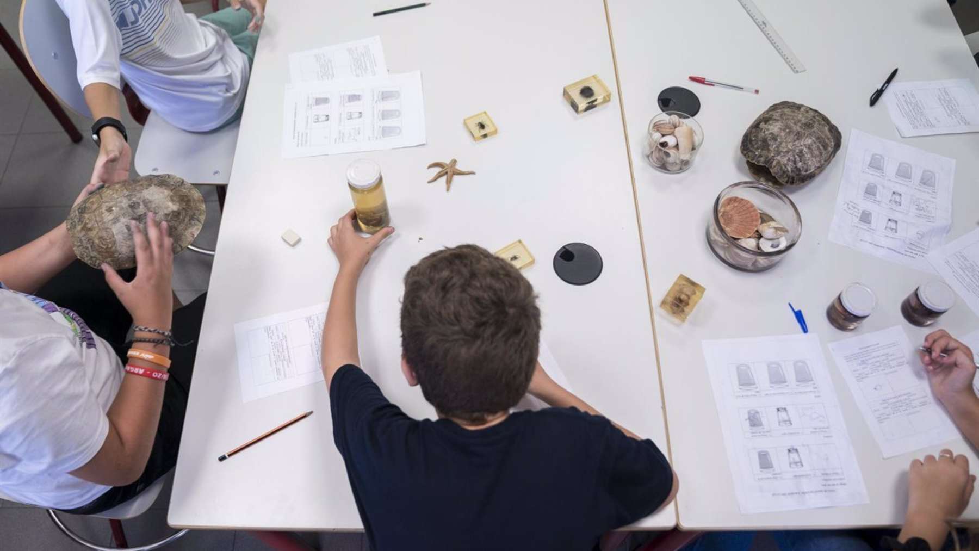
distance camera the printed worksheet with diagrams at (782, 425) About 103.5 cm
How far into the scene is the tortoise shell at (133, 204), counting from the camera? About 110.0 cm
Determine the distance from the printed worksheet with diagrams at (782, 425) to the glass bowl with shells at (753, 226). About 34.6 cm
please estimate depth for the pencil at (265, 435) About 104.3 cm
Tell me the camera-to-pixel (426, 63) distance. About 140.1 cm
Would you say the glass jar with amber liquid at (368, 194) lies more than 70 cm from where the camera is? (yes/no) Yes
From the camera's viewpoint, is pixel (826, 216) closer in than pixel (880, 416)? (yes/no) No
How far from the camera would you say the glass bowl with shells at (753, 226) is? About 115.8 cm
